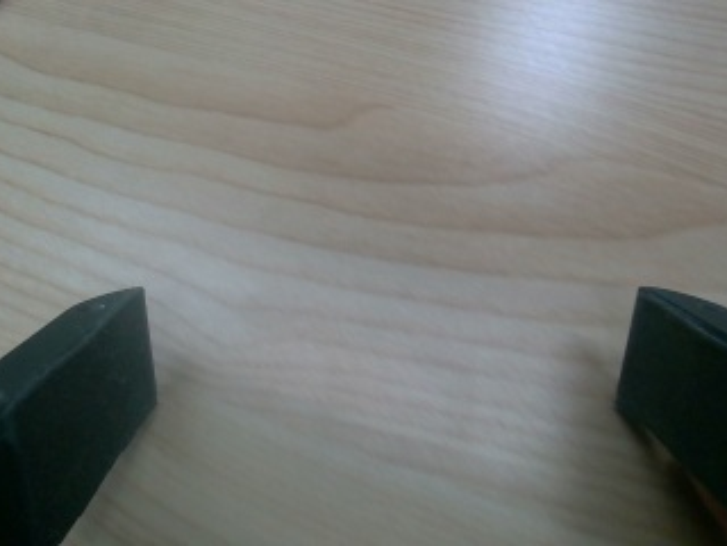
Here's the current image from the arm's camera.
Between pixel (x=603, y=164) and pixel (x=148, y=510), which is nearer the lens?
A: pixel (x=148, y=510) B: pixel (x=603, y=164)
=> A
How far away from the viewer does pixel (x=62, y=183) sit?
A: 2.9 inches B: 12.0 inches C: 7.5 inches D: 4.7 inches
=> D
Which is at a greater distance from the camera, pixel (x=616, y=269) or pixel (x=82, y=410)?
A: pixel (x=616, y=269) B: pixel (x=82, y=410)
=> A
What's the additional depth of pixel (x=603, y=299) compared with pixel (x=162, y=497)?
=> 0.8 inches
